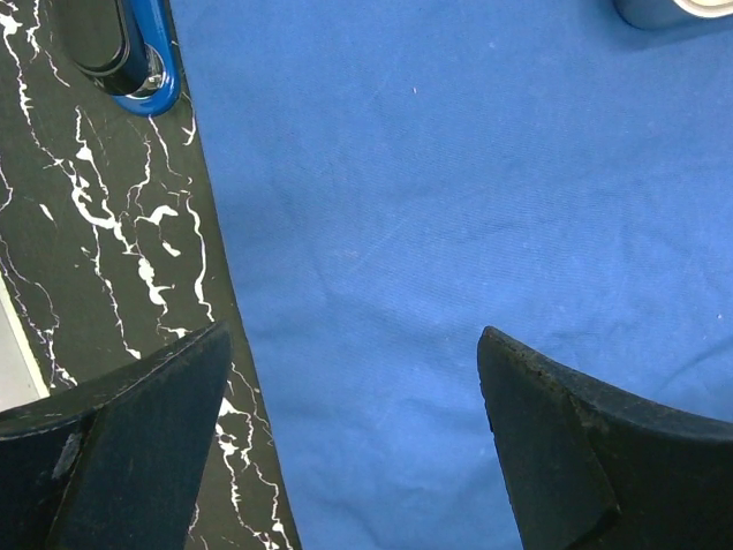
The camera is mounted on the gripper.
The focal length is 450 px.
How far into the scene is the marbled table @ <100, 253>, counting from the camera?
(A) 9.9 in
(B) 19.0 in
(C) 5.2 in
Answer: A
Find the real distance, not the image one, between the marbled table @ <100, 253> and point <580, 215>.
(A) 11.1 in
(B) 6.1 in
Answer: A
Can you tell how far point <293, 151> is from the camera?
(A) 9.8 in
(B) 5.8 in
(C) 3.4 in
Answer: A
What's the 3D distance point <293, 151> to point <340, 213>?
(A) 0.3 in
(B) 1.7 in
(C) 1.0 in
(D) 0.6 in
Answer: B
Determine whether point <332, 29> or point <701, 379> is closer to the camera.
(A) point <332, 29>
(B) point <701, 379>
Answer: A
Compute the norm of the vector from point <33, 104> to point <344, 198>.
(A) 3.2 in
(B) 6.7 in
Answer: B
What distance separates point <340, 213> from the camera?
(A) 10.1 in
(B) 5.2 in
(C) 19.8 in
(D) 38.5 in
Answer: A
